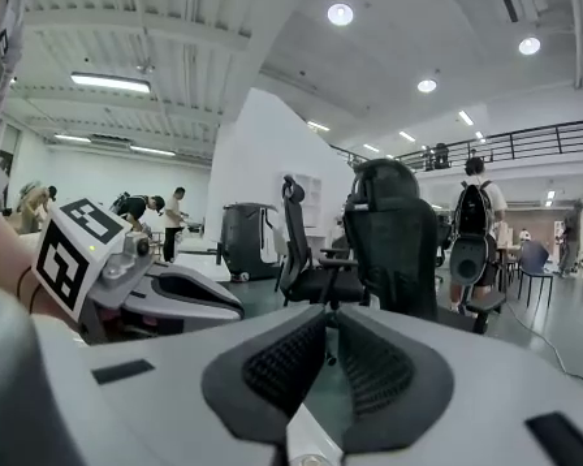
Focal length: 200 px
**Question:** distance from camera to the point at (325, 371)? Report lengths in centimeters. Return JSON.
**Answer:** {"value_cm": 106.0}

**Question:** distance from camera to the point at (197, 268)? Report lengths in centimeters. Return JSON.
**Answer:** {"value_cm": 143.6}

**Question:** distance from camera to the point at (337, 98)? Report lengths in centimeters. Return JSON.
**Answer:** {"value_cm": 516.2}

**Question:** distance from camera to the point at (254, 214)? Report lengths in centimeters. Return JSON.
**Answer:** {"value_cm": 270.0}

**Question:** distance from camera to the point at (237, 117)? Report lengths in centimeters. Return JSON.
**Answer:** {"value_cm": 272.4}

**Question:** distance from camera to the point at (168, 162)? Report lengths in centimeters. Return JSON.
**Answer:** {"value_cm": 457.7}

